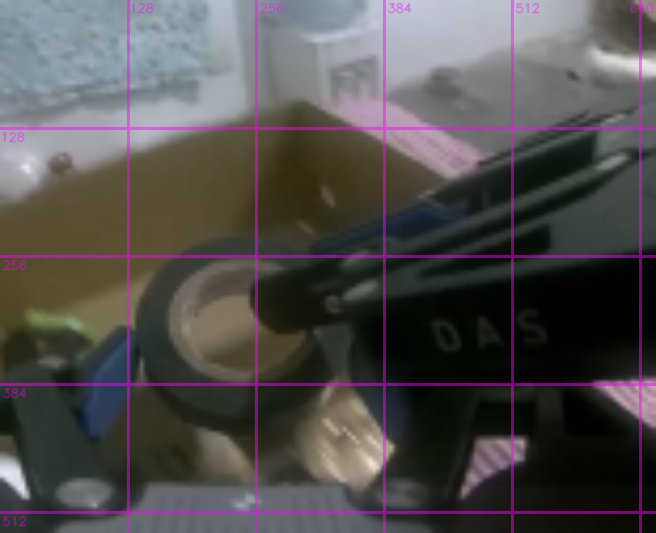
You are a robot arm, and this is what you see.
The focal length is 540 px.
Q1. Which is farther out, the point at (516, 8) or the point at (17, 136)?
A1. the point at (516, 8)

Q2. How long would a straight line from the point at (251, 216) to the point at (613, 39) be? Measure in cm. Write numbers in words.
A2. sixty-five centimetres

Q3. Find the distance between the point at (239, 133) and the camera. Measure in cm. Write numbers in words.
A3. forty-four centimetres

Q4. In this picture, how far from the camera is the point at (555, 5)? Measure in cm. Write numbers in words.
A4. two hundred forty-three centimetres

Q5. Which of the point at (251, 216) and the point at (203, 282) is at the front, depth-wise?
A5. the point at (203, 282)

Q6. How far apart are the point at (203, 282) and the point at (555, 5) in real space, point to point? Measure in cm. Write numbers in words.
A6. two hundred eighty-nine centimetres

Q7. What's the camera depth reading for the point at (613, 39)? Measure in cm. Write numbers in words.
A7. seventy-two centimetres

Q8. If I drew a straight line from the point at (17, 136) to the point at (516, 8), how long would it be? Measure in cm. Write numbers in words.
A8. two hundred sixteen centimetres

